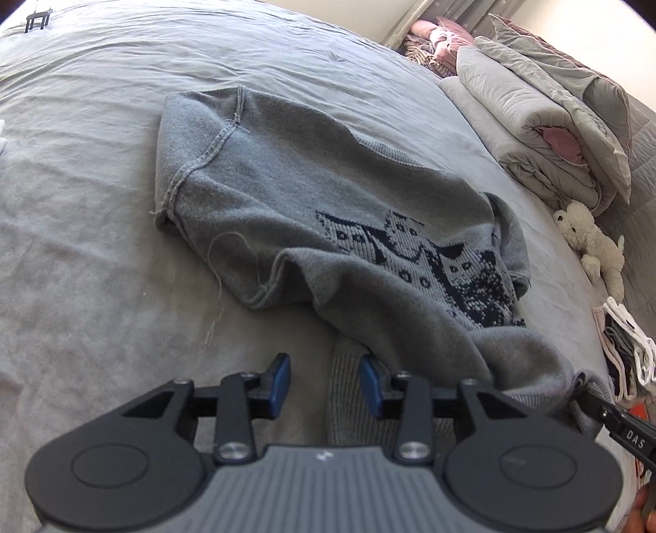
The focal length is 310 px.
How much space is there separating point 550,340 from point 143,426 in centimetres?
42.1

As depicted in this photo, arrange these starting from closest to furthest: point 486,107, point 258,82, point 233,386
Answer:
point 233,386 < point 258,82 < point 486,107

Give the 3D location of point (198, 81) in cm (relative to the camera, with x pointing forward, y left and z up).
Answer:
(29.2, 15.4, 25.4)

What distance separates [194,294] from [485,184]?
0.520m

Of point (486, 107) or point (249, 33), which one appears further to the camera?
point (486, 107)

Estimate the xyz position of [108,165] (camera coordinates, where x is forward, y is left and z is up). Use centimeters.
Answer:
(18.1, 16.7, 9.6)

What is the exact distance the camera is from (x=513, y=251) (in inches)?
12.23

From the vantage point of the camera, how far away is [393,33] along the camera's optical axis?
1.593 metres

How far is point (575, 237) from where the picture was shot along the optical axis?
56.5 cm

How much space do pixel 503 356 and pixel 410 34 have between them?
229.5 centimetres

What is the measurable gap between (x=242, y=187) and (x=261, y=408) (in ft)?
0.534

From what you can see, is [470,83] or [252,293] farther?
[470,83]

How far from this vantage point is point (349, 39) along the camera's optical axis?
829mm

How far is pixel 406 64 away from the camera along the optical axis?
930 mm

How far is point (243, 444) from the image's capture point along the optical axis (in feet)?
0.204

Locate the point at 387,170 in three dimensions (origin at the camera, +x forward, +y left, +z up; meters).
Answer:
(0.297, -0.067, 0.121)

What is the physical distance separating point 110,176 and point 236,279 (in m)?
0.133

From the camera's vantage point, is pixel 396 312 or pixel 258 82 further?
pixel 258 82

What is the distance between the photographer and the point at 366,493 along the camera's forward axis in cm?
4.7

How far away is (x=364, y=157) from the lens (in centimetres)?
29.0

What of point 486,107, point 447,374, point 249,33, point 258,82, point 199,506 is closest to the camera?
point 199,506

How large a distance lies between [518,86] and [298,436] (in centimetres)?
96.3

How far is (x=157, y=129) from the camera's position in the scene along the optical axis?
0.725 feet
